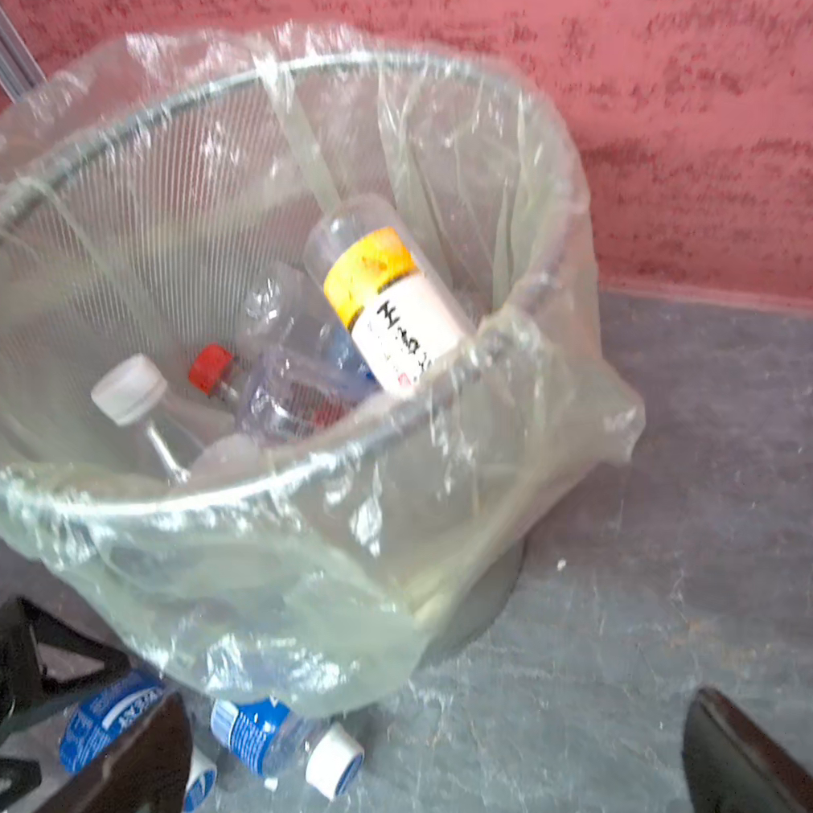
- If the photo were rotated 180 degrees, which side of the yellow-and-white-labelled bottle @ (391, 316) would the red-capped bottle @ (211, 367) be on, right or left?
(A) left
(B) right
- B
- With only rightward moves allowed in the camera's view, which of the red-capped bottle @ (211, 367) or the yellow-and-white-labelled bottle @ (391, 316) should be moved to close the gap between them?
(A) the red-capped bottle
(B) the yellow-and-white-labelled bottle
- A
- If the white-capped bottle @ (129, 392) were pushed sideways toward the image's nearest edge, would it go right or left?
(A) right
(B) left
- B
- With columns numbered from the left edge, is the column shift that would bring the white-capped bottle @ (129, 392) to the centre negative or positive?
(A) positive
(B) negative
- A
